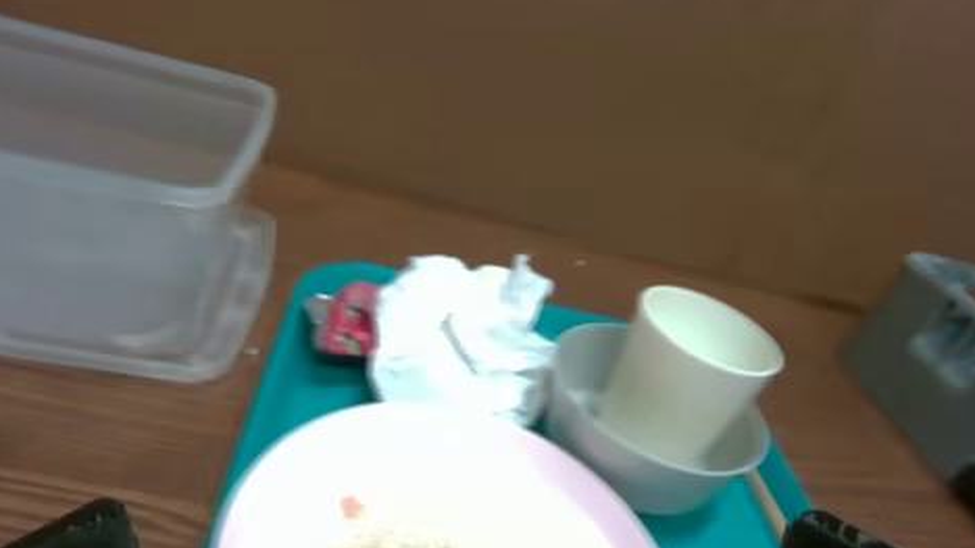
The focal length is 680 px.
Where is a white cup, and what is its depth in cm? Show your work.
Location: (703, 359)
Edges: (624, 351), (751, 404)
Span in the image = √((751 − 624)² + (404 − 351)²) = 138 px
True span ≈ 6.6 cm
Depth = focal length × true span ÷ span in the image = 680 × 6.6 ÷ 138 = 32.5 cm
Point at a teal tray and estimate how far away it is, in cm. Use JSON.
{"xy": [717, 542], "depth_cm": 35.0}
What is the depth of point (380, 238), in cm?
53.4
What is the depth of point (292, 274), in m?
0.455
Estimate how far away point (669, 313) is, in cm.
36.7
